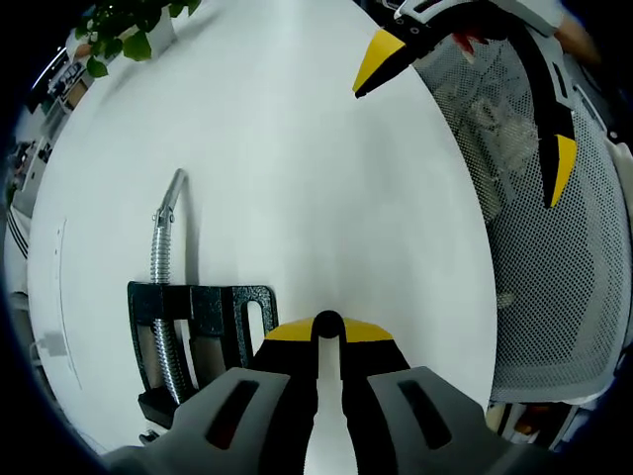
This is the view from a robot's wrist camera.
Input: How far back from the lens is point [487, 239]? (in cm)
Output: About 14.9 cm from the camera.
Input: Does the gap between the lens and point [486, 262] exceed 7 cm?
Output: Yes
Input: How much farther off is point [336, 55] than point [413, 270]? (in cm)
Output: Point [336, 55] is 6.8 cm farther back.
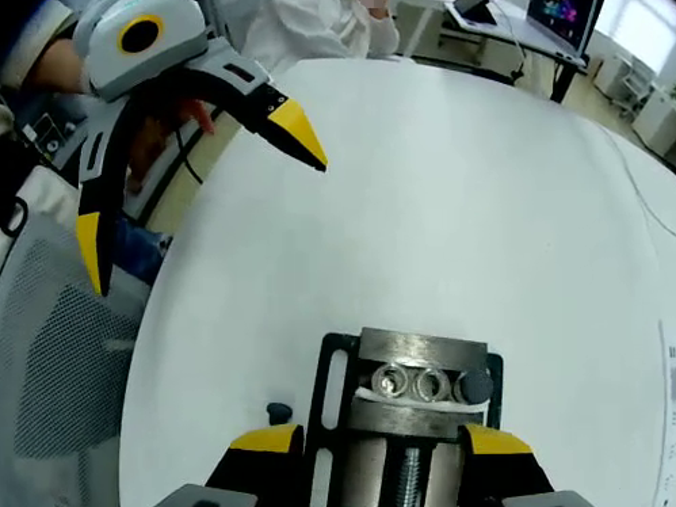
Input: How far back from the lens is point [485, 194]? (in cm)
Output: About 26.6 cm from the camera.
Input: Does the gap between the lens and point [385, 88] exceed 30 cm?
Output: Yes
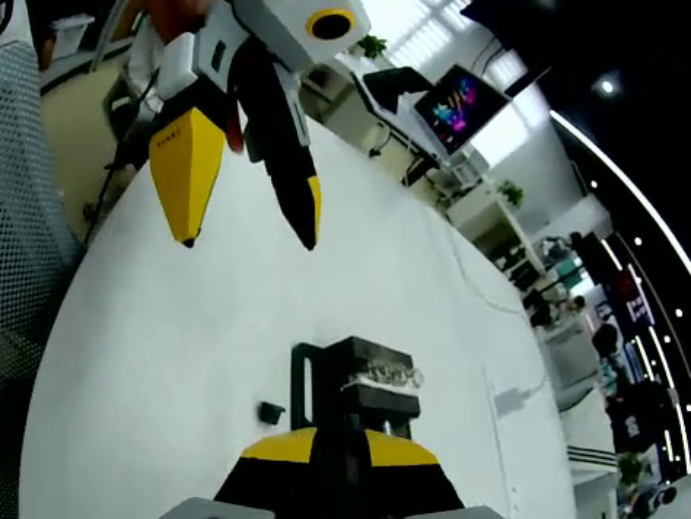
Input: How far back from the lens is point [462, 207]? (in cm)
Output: About 390.0 cm from the camera.
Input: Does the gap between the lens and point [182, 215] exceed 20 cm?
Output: No
